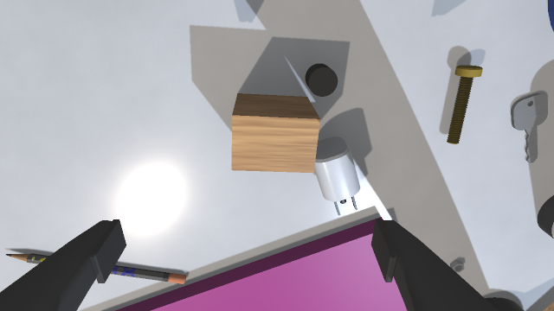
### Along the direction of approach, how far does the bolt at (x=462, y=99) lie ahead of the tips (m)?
0.108 m

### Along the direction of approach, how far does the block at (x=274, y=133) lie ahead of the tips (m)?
0.063 m

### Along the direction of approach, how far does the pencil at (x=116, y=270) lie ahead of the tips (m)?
0.094 m

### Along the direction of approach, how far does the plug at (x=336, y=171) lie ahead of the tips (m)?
0.080 m

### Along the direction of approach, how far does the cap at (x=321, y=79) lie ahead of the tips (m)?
0.098 m

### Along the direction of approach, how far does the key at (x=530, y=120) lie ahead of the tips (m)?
0.117 m

